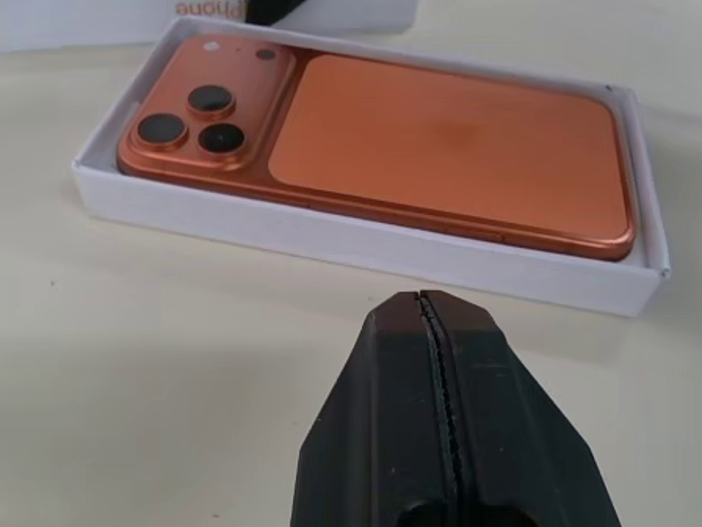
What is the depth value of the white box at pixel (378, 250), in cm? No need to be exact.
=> 18 centimeters
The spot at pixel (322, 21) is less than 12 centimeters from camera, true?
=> Nope
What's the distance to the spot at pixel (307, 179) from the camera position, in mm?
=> 178 millimeters
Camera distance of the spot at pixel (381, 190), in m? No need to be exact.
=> 0.18 meters
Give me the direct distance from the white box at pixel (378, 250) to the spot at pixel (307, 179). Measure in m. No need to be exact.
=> 0.03 meters
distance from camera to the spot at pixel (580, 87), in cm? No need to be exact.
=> 22 centimeters
